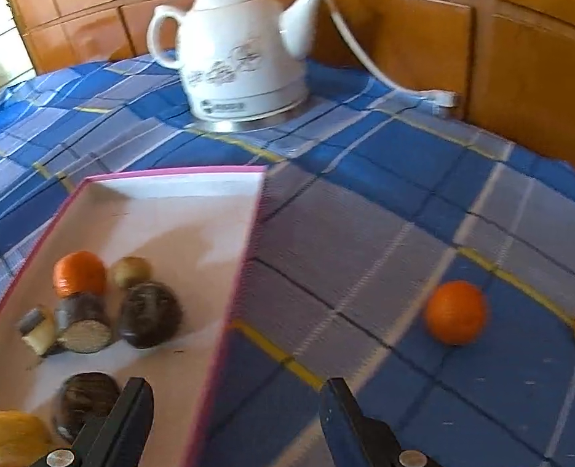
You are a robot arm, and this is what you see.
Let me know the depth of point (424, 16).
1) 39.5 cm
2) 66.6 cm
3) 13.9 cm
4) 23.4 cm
1)

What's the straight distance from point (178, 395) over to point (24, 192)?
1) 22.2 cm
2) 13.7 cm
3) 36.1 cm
3)

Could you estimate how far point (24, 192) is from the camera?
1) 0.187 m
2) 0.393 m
2)

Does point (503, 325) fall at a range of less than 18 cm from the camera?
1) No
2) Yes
1)

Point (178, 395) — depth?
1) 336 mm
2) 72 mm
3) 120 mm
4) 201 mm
4)

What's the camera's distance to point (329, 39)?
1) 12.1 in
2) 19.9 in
2)

